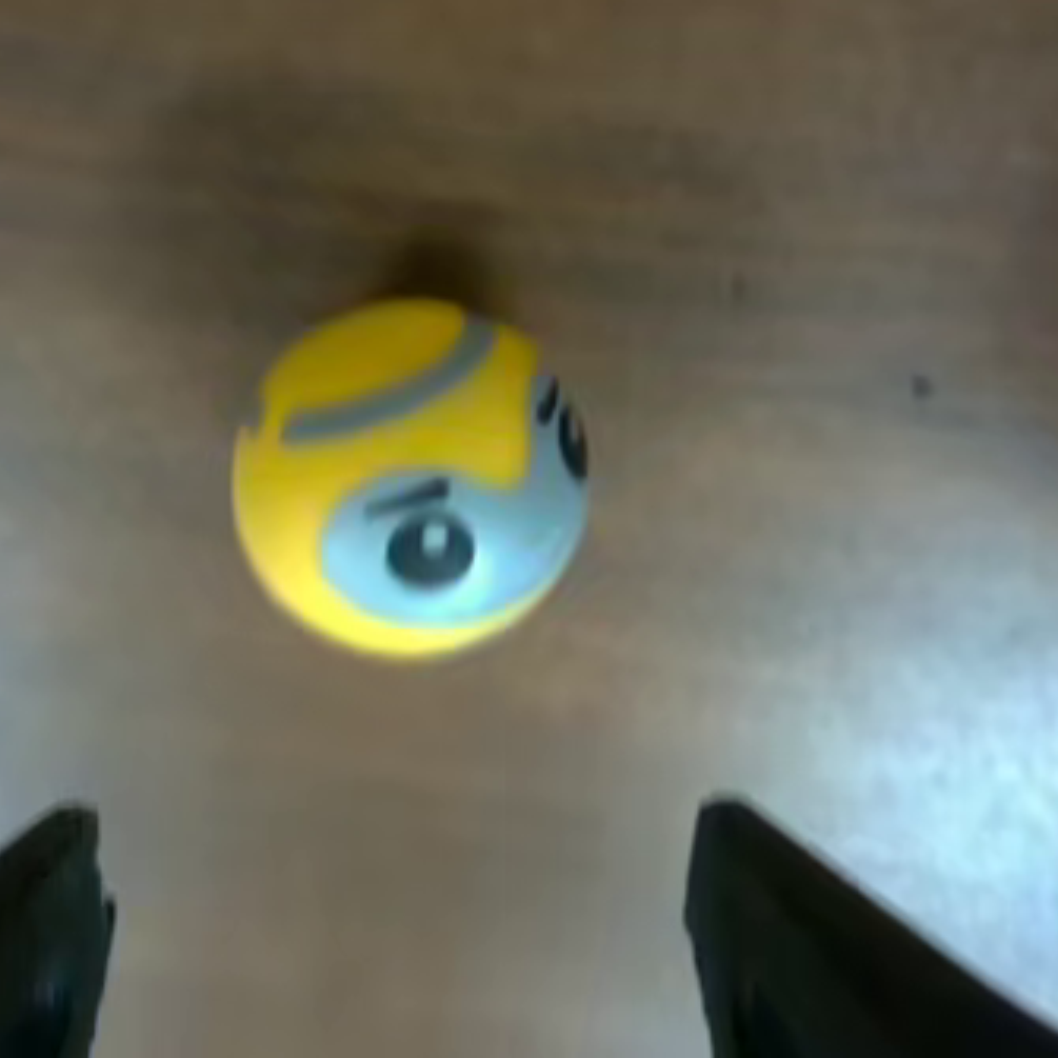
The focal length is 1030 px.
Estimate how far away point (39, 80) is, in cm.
18.3
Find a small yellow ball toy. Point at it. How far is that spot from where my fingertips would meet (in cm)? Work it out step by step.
Where the fingertips would meet: at (397, 854), depth ≈ 9.5 cm
Small yellow ball toy: at (415, 437), depth ≈ 14.7 cm
Forward = object depth - fingertip depth = 14.7 - 9.5 = 5.2 cm
Right of the fingertips ≈ 0.2 cm
Down from the fingertips ≈ -4.1 cm
Total distance = sqrt(forward^2 + right^2 + down^2) = sqrt(5.2^2 + 0.2^2 + (-4.1)^2) = 6.6 cm
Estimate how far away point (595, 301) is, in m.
0.190
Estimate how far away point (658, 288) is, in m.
0.188
